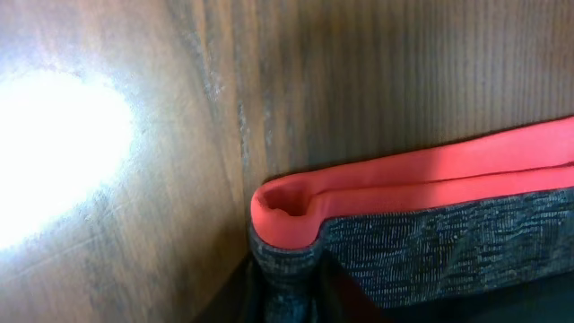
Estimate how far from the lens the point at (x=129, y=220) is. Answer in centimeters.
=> about 8.4cm
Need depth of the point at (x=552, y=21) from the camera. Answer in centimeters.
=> about 11.5cm
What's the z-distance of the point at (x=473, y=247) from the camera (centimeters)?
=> about 10.9cm
